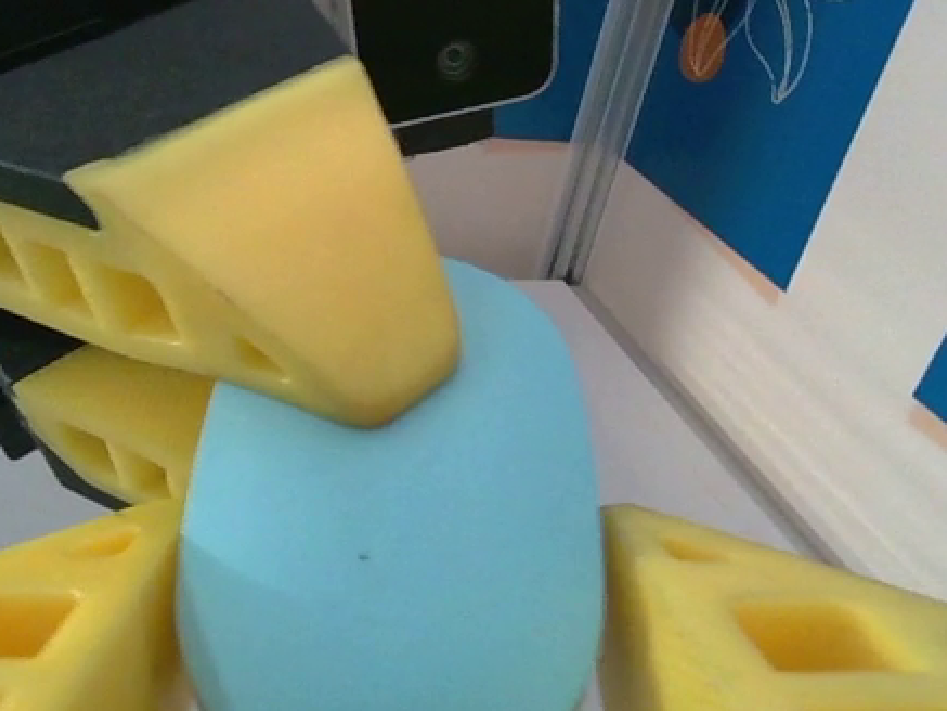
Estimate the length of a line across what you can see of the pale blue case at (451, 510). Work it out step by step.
Physical size ≈ 3.9 cm
Edge pixels: (187, 510), (597, 510)
Size in the image = 597 − 187 = 410 px
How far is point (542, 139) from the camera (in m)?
0.858
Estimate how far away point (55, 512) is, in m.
0.500
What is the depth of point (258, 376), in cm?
8.6
